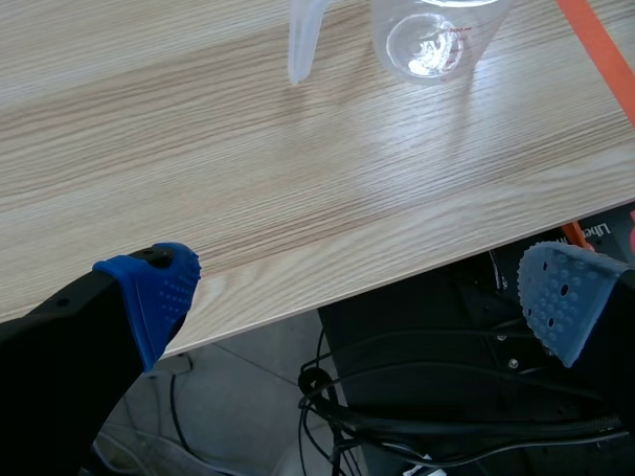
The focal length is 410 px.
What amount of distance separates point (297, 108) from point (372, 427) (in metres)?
0.322

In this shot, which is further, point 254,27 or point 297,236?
point 254,27

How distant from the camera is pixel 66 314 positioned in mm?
71

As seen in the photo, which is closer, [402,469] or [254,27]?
[254,27]

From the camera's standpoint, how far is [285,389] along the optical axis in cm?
91.4

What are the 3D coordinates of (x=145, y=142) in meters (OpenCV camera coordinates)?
(-0.116, -0.064, 0.280)

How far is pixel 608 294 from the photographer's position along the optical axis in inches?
3.15

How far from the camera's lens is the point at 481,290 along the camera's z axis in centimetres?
44.6

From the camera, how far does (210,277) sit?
0.826 feet

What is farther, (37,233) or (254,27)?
(254,27)

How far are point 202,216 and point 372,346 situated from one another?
25.9 centimetres

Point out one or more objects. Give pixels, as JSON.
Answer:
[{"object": "empty beaker", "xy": [428, 26]}]

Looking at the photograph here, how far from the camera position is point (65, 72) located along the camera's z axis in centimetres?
30.1

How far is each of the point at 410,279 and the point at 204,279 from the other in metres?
0.264

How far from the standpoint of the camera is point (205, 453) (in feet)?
2.922

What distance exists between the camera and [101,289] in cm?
7.9

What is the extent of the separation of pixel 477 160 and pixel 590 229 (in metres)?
0.090

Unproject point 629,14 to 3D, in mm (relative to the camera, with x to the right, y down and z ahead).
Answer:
(218, -157, 283)
